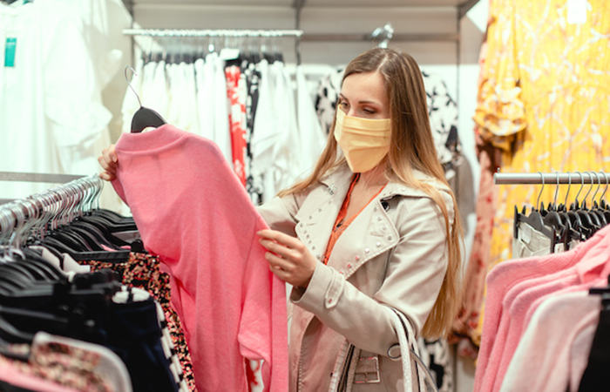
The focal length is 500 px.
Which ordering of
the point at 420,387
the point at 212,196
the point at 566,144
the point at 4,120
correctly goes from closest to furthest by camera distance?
the point at 212,196, the point at 420,387, the point at 4,120, the point at 566,144

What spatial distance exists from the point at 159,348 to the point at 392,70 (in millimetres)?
878

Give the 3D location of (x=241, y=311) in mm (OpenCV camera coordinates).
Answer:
(-123, 226, 985)

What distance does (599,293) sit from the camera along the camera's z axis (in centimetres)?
66

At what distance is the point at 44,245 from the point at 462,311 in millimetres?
1954

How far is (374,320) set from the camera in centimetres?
107

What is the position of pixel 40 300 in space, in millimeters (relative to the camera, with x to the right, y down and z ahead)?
(-336, 133, 640)

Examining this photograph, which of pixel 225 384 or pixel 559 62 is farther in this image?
pixel 559 62

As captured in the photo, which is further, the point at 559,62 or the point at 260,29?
the point at 260,29

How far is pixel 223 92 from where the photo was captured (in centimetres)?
215

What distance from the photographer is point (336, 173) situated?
58.9 inches

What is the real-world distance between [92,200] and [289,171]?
1054 mm

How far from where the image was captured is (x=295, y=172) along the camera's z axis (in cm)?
220

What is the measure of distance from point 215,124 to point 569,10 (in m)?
1.51

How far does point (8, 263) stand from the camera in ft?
2.37

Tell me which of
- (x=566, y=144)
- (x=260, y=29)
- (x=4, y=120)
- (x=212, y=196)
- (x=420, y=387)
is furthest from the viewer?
(x=260, y=29)

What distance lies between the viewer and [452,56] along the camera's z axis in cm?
261

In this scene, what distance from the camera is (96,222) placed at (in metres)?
1.14

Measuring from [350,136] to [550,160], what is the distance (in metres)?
1.16

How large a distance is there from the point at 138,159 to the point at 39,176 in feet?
0.70

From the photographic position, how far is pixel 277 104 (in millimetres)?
2207

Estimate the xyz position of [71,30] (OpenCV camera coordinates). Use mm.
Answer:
(-831, -589, 1798)

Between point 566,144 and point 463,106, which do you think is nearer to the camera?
point 566,144
